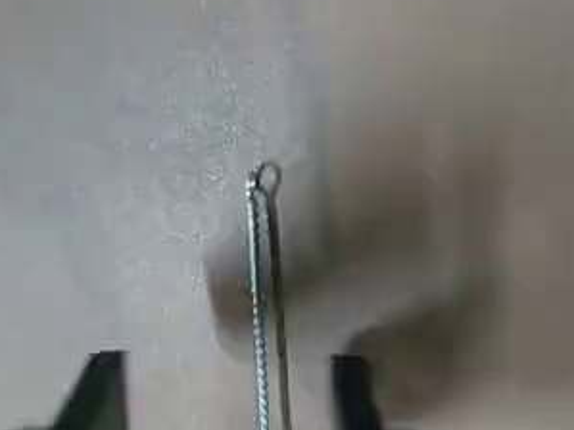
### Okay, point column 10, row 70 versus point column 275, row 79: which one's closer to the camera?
Point column 275, row 79.

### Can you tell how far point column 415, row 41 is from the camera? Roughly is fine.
Approximately 13 cm.

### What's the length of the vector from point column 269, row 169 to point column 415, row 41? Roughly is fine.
Approximately 4 cm.

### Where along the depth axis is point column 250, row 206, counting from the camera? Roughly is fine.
Approximately 16 cm.

